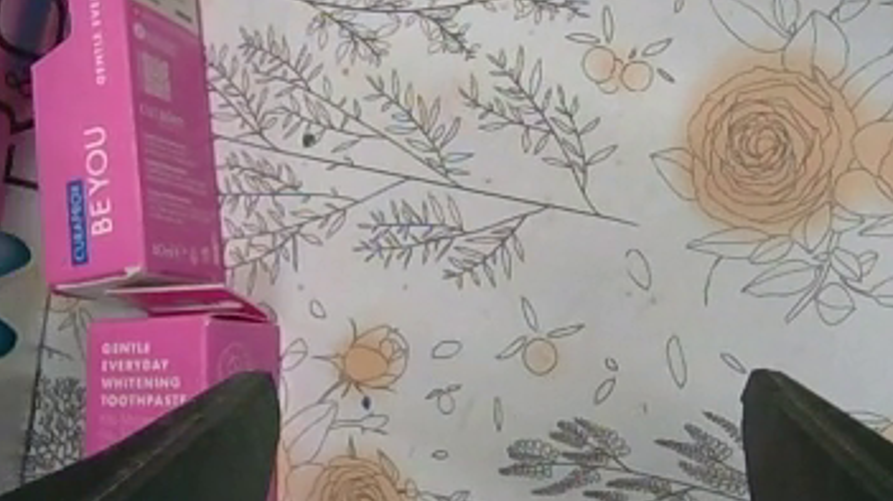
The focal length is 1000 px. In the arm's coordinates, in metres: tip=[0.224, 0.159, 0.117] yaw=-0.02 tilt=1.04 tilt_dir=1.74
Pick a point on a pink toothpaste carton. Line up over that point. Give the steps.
Pink toothpaste carton: at (120, 92)
Where the gripper would land: (637, 400)
Offset right in the image ~ -0.126 m
Offset up in the image ~ 0.079 m
Image right, in the arm's axes = (cos(yaw), sin(yaw)) = (cos(-0.02), sin(-0.02)) = (1.000, -0.020)
Image up, in the arm's axes = (-sin(yaw), cos(yaw)) = (0.020, 1.000)
Move = offset right * image right + offset up * image up = -0.126 * (1.000, -0.020) + 0.079 * (0.020, 1.000) = (-0.124, 0.082) m
New position = tip + move = (0.224, 0.159) + (-0.124, 0.082) = (0.100, 0.241) m
Distance to move = sqrt((-0.124)**2 + 0.082**2) = 0.149 m
Lined up before the move (within 0.02 m)? 0.149 >= 0.02, so no
